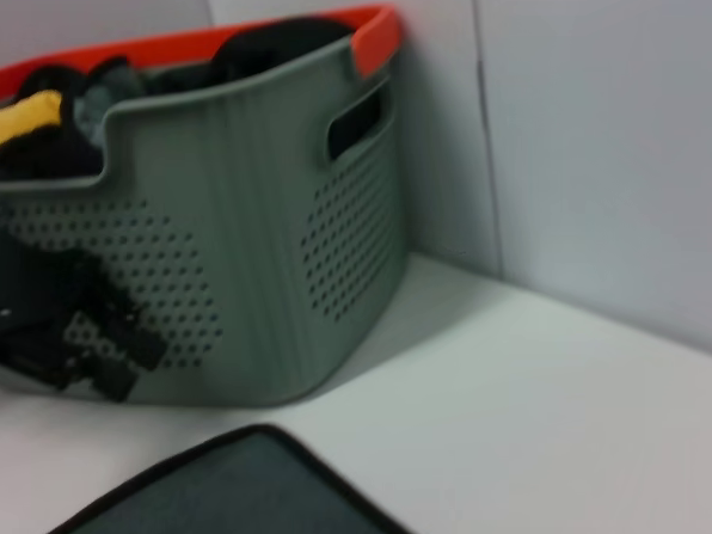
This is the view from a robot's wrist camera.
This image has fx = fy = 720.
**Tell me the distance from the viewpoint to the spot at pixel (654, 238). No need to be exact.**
Around 17 inches.

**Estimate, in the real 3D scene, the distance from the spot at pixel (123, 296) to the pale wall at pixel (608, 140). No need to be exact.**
Roughly 12 inches in a straight line.

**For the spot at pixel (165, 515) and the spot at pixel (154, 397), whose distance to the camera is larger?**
My answer is the spot at pixel (154, 397).

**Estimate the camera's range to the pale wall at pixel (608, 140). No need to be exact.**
It's 17 inches away.

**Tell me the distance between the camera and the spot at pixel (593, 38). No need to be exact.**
It's about 16 inches away.

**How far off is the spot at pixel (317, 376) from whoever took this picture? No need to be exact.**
18 inches.

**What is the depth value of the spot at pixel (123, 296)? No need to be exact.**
Close to 17 inches.

